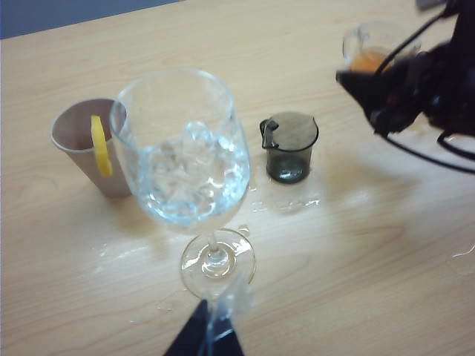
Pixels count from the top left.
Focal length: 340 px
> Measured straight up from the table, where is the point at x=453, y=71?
15.4 centimetres.
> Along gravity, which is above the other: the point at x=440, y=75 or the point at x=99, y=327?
The point at x=440, y=75.
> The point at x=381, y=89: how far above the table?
12.3 centimetres.
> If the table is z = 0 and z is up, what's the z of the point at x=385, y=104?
11.6 centimetres.
